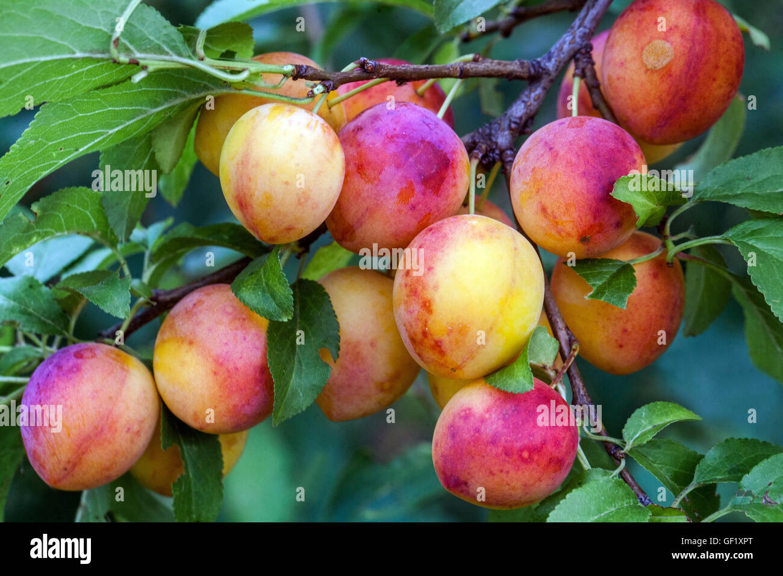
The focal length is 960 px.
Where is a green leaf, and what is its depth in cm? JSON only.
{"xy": [302, 349], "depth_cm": 25.6}
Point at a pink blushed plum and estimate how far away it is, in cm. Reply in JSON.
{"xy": [397, 177], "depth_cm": 24.2}
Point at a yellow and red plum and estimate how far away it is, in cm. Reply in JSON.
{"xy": [467, 296], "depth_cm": 23.1}
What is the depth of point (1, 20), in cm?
21.6
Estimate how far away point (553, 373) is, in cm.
23.9
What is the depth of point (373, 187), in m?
0.24
